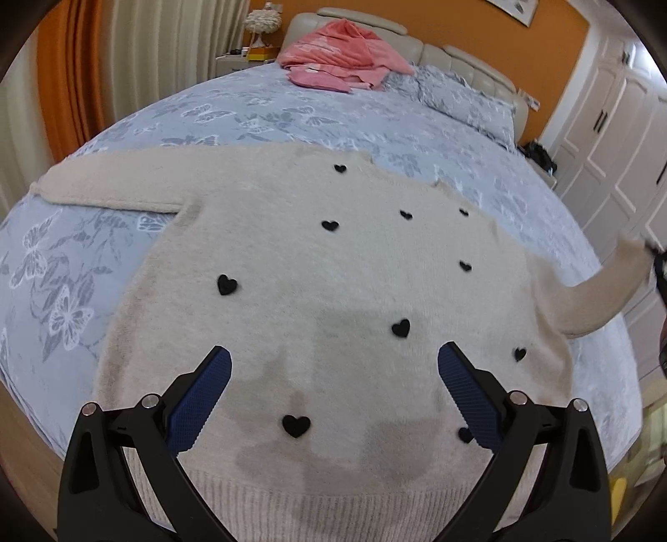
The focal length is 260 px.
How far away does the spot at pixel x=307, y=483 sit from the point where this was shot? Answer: 133 millimeters
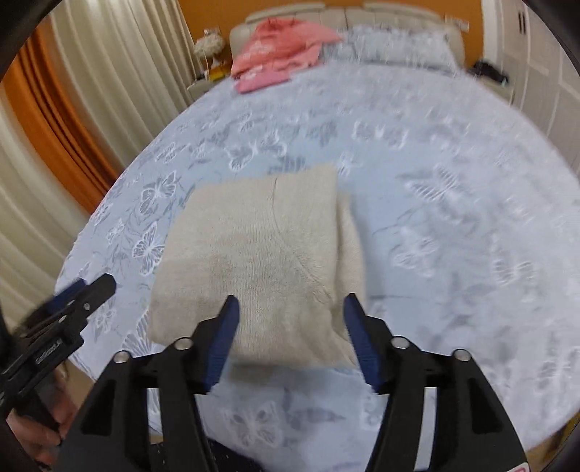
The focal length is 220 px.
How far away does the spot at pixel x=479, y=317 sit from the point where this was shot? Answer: 210 millimeters
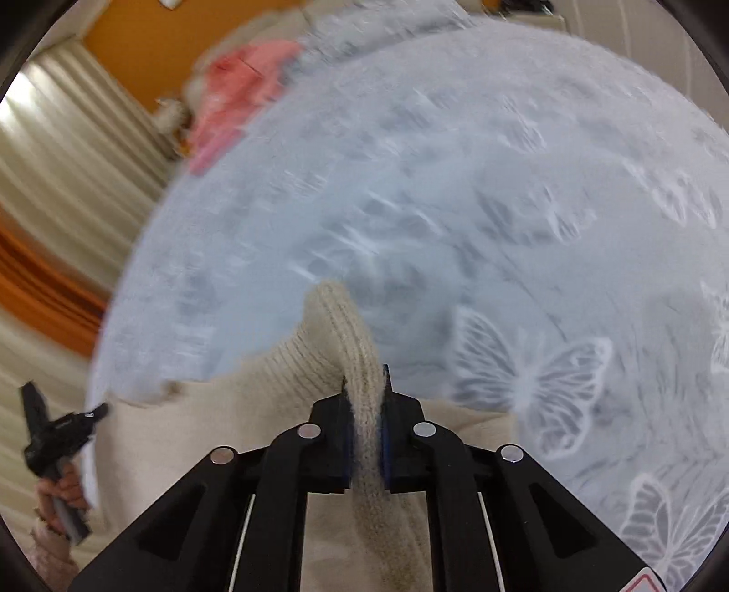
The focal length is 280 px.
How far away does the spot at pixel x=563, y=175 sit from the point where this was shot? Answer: 212 millimeters
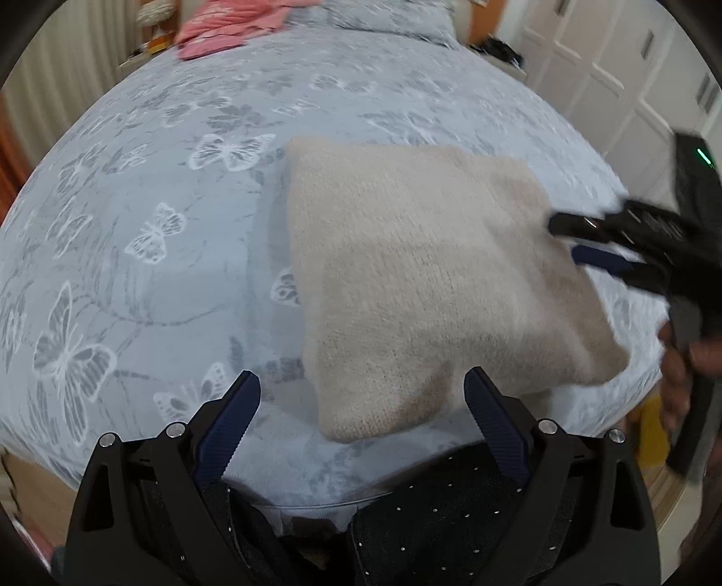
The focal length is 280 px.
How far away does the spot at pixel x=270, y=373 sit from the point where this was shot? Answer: 181 millimeters
